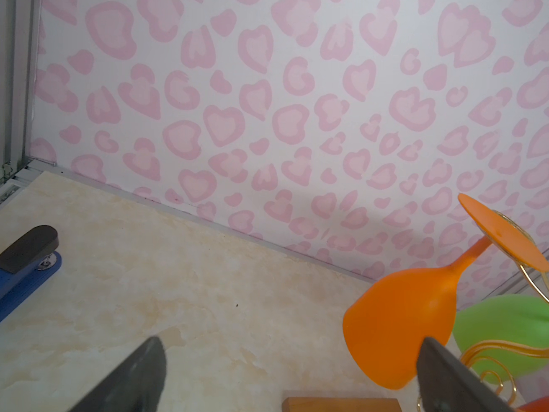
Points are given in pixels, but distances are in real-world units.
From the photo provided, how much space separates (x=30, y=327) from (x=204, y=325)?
0.198m

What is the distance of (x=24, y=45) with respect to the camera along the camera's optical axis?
16.06 inches

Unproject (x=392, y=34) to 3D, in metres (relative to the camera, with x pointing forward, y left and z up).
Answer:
(0.435, -0.193, 0.261)

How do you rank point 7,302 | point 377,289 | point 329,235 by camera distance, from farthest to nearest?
point 329,235 → point 7,302 → point 377,289

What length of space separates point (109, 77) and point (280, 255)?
432mm

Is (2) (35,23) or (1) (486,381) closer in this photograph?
(1) (486,381)

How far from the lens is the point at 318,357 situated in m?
0.480

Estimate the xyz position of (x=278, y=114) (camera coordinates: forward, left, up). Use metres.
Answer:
(0.499, -0.008, 0.155)

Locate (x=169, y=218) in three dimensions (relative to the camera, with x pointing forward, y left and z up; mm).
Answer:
(547, 196, -21)

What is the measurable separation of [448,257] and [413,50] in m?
0.523

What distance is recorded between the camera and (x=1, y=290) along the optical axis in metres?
0.314

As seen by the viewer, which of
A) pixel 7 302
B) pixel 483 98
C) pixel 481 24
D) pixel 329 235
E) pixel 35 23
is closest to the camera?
pixel 7 302

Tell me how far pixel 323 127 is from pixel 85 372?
0.470 metres

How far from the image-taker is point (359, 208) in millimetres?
626

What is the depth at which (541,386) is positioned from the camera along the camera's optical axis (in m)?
0.693

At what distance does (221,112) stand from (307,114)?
152 millimetres

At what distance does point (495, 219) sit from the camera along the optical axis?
0.729 feet

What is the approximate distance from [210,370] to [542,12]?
0.730 meters

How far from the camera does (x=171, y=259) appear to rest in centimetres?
48.6

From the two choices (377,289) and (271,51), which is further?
(271,51)

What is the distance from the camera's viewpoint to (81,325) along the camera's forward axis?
1.187ft

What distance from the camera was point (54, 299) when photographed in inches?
14.49

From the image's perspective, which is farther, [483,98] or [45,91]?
[483,98]
